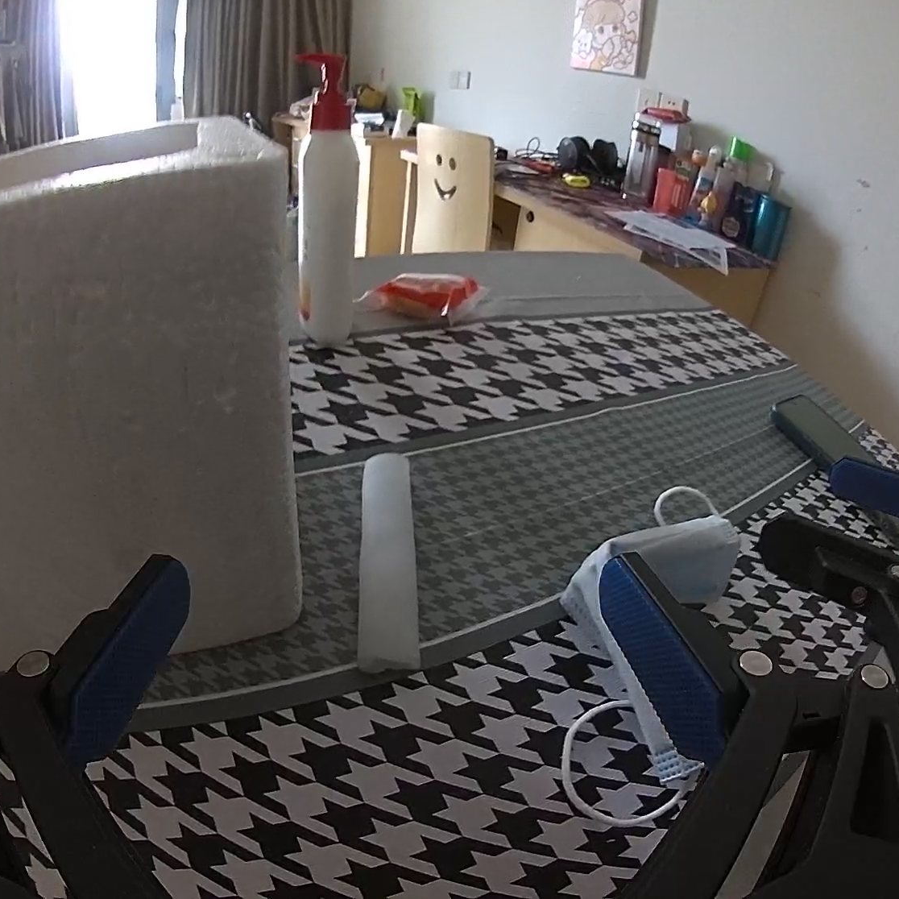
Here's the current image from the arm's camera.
I need to know which is nearer the camera, the soft white foam roll or the foam box.
foam box
Does the soft white foam roll have a width larger than 1 centimetre? Write 1 for yes and 0 for no.
1
